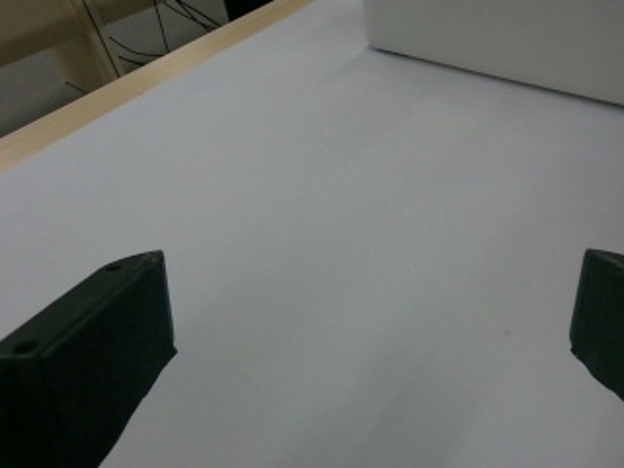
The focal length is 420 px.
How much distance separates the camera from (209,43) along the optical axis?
506mm

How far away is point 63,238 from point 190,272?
3.56 inches

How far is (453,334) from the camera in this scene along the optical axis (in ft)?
0.642

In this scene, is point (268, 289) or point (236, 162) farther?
point (236, 162)

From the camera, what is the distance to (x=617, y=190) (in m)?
0.248

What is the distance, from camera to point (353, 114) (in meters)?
0.336

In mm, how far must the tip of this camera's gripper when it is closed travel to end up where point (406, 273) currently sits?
116

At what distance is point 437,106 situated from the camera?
0.331 m

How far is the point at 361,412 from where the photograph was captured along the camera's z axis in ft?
0.579

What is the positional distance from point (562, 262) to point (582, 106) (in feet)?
0.540

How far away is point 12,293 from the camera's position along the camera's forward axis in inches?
9.45

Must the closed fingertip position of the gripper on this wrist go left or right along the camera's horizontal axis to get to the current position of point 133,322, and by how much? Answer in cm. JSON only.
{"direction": "left", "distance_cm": 4.9}

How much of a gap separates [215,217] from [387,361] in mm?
140

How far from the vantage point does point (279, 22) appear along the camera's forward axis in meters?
0.482

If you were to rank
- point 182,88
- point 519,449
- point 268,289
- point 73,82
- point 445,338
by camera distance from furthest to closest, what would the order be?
point 73,82, point 182,88, point 268,289, point 445,338, point 519,449

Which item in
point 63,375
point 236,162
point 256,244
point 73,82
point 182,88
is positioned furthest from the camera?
point 73,82

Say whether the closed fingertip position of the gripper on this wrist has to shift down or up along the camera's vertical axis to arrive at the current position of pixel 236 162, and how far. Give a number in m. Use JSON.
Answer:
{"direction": "up", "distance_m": 0.058}

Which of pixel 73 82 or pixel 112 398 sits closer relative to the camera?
pixel 112 398

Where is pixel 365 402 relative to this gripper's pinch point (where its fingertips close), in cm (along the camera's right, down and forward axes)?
(0.7, 6.4, 6.7)

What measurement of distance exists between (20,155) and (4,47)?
1.337 metres

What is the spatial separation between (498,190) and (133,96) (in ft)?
1.162

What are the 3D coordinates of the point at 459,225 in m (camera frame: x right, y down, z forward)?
(0.086, -0.005, 0.243)

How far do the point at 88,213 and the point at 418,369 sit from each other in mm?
227

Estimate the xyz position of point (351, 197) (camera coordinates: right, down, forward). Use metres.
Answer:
(0.026, -0.023, 0.268)

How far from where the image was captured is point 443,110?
32.6 cm

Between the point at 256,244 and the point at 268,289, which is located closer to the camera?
the point at 268,289

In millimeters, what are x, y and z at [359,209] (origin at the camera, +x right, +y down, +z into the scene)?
(30, -15, 260)
